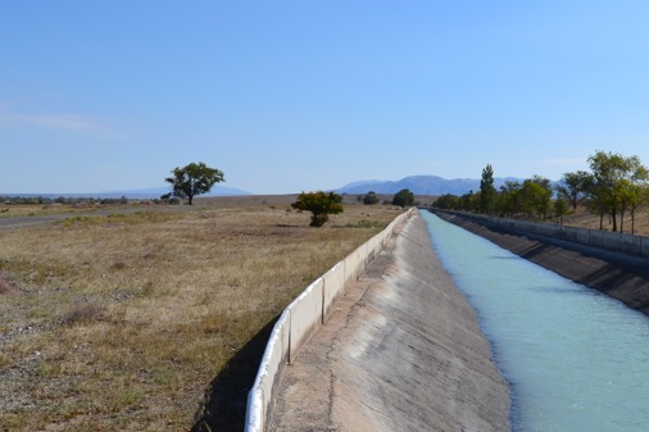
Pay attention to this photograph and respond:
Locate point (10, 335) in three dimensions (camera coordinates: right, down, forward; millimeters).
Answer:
(-6494, 2472, 16181)

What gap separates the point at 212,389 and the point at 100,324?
6465 millimetres

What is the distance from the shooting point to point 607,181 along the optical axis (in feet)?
228

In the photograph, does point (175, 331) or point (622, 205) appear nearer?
point (175, 331)

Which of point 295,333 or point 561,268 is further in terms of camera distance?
point 561,268

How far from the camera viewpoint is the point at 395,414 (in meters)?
13.0

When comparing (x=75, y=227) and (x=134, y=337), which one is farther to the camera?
(x=75, y=227)

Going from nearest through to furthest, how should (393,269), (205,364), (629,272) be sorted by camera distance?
(205,364), (393,269), (629,272)

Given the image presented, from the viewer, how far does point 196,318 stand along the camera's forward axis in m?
18.0

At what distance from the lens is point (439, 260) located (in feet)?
184

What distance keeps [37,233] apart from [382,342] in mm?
39624

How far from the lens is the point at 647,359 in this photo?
2259 cm

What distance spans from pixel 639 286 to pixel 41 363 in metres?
31.1

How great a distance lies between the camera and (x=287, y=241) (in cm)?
5208

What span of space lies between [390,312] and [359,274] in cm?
724

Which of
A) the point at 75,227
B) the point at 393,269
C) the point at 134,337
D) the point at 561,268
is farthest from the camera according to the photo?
the point at 75,227

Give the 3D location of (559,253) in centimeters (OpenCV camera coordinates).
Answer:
(1871, 297, 5782)

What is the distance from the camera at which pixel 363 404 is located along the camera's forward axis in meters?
12.0

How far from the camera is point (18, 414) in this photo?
1032 centimetres

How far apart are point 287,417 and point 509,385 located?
11.3 m

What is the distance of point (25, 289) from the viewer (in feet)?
79.4

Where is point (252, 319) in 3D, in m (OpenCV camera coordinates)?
(-1.67, 2.43, 17.73)

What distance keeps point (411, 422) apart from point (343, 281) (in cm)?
1092
